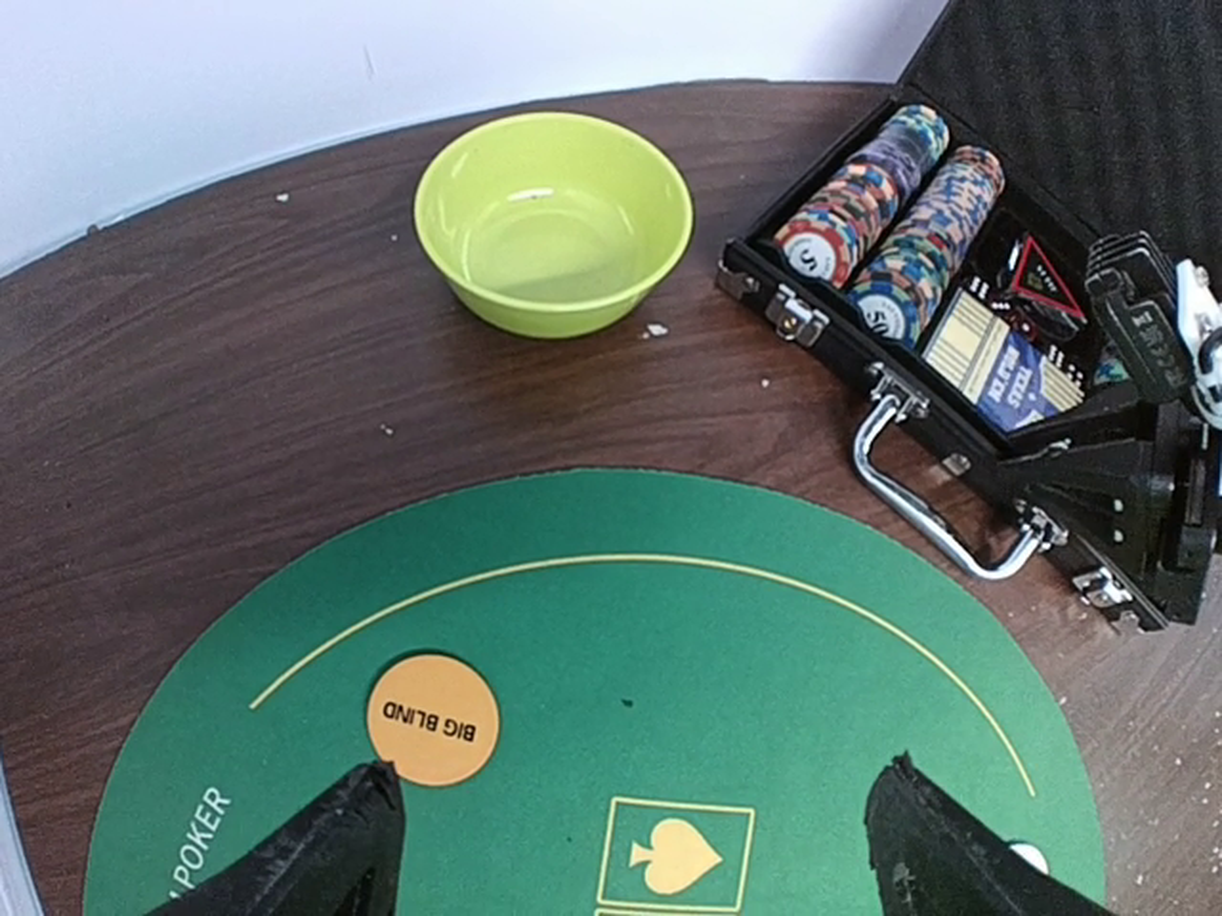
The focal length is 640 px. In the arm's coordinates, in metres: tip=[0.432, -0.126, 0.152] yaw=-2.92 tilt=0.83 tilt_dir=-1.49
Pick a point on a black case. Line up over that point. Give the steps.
Black case: at (1093, 96)
Going straight down, the gripper lands at: (585, 758)
Offset right in the image: about 0.277 m
Offset up in the image: about 0.321 m
Image right, in the arm's axes = (cos(yaw), sin(yaw)) = (cos(-2.92), sin(-2.92)) = (-0.976, -0.220)
Image up, in the arm's axes = (-sin(yaw), cos(yaw)) = (0.220, -0.976)
Move = offset right * image right + offset up * image up = 0.277 * (-0.976, -0.220) + 0.321 * (0.220, -0.976) = (-0.200, -0.374) m
Target = tip + move = (0.432, -0.126) + (-0.200, -0.374) = (0.232, -0.500) m
Distance to move = sqrt((-0.200)^2 + (-0.374)^2) = 0.424 m
Already lined up (within 0.02 m)? 0.424 >= 0.02, so no
